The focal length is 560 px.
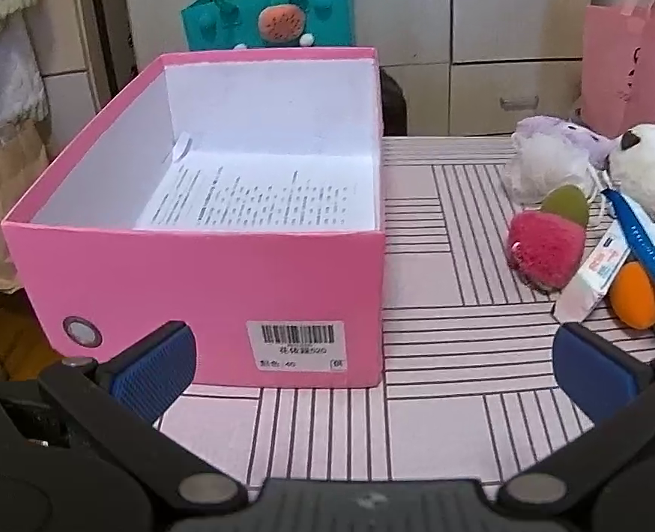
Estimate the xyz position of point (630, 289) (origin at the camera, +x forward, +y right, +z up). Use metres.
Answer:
(0.316, 0.190, -0.019)

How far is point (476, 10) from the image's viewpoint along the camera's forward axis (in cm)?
110.1

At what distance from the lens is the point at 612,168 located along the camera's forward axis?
0.440 metres

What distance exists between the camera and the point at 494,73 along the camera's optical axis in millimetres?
1198

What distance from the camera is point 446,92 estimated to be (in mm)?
1223

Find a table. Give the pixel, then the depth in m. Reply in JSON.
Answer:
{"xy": [437, 333], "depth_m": 0.347}

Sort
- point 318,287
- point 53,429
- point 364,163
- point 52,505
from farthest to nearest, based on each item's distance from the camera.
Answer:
point 364,163 → point 318,287 → point 53,429 → point 52,505

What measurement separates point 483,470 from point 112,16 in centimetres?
120.3

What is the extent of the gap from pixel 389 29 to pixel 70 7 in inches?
30.32

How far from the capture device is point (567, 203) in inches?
15.29

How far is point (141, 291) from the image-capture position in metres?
0.275

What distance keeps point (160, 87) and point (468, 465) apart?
1.334ft

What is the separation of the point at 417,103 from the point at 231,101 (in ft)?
2.697

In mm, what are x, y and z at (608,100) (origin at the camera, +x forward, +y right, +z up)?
(944, 541, 310)

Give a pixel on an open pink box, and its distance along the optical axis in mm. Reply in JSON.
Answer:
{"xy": [242, 258], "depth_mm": 256}

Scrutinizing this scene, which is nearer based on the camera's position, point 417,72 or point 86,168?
point 86,168

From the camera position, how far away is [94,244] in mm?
259

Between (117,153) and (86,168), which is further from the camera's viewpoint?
(117,153)

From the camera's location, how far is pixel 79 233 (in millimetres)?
255
